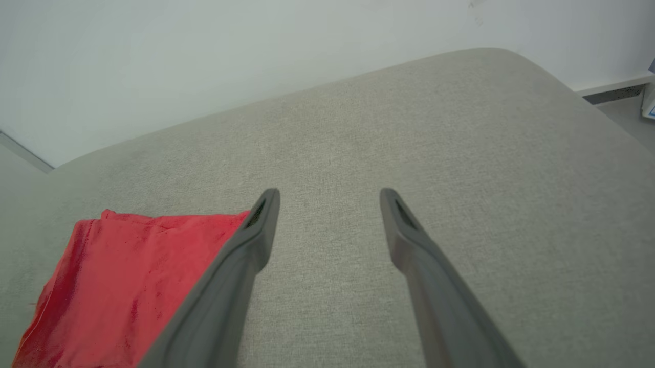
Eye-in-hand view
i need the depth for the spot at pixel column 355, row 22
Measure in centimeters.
55.6 cm
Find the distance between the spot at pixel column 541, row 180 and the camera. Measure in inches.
9.1 in
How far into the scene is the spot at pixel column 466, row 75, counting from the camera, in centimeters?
37.2 cm
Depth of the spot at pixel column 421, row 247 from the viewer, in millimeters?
76 mm
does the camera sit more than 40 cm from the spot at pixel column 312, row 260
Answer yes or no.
no
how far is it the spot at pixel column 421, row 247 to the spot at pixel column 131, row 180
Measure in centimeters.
48.2 cm
